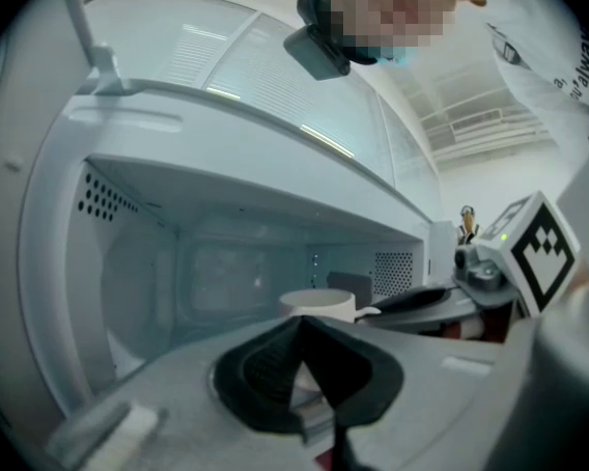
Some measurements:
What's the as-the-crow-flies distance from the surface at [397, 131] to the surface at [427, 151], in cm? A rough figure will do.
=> about 170 cm
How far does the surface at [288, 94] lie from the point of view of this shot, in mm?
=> about 609 mm
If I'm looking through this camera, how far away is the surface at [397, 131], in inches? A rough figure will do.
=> about 53 in
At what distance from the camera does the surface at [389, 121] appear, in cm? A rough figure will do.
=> about 125 cm
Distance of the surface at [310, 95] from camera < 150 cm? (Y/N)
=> Y
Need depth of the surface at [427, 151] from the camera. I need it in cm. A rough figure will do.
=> about 224 cm
